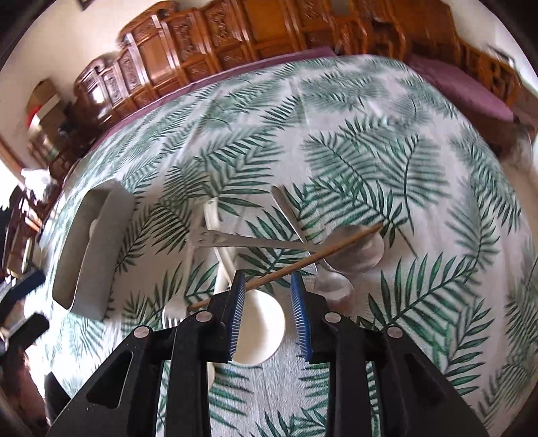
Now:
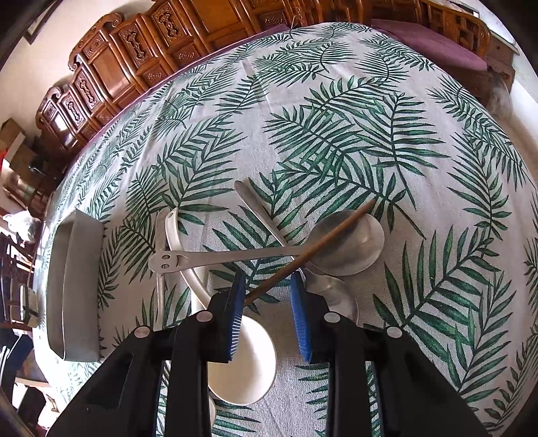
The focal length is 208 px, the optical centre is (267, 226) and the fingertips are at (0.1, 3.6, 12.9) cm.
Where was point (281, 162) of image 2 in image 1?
[312, 178]
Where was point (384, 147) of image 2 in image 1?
[397, 181]
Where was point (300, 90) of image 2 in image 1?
[336, 118]
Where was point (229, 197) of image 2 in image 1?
[264, 197]
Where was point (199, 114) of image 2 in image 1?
[244, 121]
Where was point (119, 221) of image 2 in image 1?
[154, 198]
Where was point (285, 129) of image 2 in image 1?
[319, 151]
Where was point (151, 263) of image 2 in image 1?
[190, 237]
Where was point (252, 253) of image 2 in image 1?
[278, 243]
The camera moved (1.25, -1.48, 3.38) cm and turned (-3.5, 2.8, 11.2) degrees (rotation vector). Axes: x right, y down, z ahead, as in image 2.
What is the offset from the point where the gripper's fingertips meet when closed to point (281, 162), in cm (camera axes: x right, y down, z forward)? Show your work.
In image 1: (312, 178)
Lens distortion: small
Without the rotation = (312, 178) rotated by (3.5, -2.8, -11.2) degrees = (291, 158)
Disparity in x = 291 - 281 = 10 px
Pixels from centre = 291 - 267 = 24 px
Depth = (focal length * move right - pixels from centre * move ahead) / disparity = (208 * 1.25 - 24 * 3.38) / 10 = (260 - 81.12) / 10 = 178.88 / 10 = 17.9 cm
Right of the camera: about 1.2 cm
Down from the camera: about -5.7 cm
From the fingertips = (right, down, depth) - fingertips = (1.2, -5.7, 17.9) - (0.1, 3.6, 12.9) = (1.1, -9.3, 5.0) cm
Between the fingers? no
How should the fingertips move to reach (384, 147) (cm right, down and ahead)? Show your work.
In image 1: (397, 181)
Lens distortion: too large to triangulate
Depth by eye: about 14.5 cm
Right of the camera: about 9.8 cm
Down from the camera: about -6.7 cm
From the fingertips = (right, down, depth) - fingertips = (9.8, -6.7, 14.5) - (0.1, 3.6, 12.9) = (9.7, -10.3, 1.6) cm
Between the fingers? no
